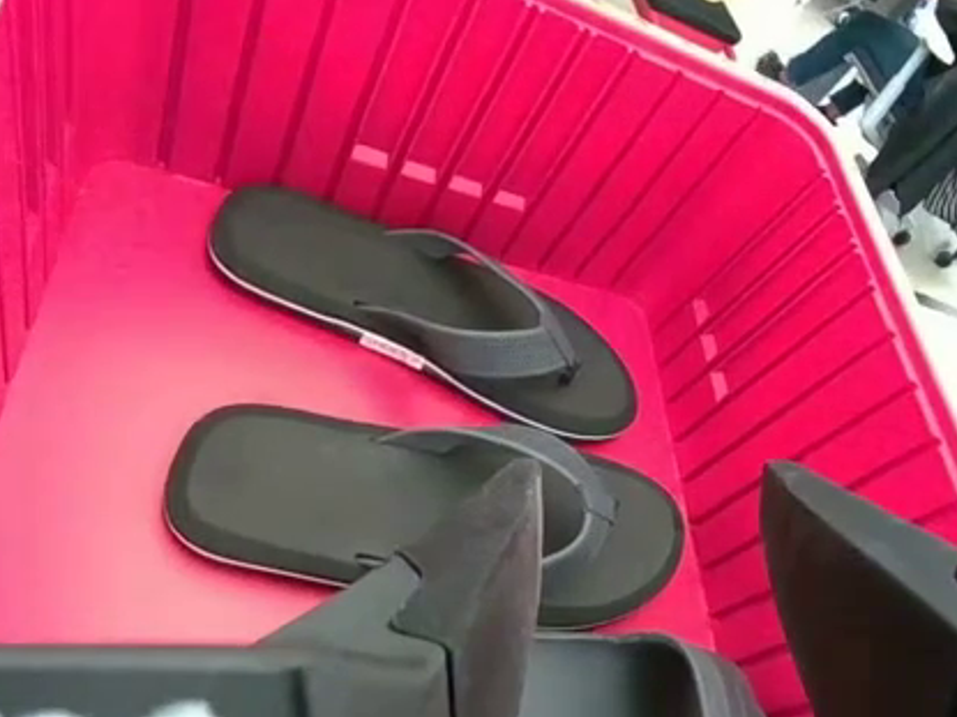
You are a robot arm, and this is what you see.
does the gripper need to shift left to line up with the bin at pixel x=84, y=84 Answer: Yes
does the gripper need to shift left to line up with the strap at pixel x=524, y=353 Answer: Yes
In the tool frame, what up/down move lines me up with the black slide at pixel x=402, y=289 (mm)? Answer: The up/down move of the end effector in its own frame that lines it up with the black slide at pixel x=402, y=289 is 66 mm down.
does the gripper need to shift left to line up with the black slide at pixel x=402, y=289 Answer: Yes
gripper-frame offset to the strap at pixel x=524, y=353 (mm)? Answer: In the gripper's frame, the offset from the fingertips to the strap at pixel x=524, y=353 is 43 mm left, 96 mm down and 324 mm forward.
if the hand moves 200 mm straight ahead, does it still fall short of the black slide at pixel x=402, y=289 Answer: Yes
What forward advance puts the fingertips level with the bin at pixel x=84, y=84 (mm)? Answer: Along the gripper's pointing direction, the bin at pixel x=84, y=84 lies ahead of the fingertips by 310 mm.
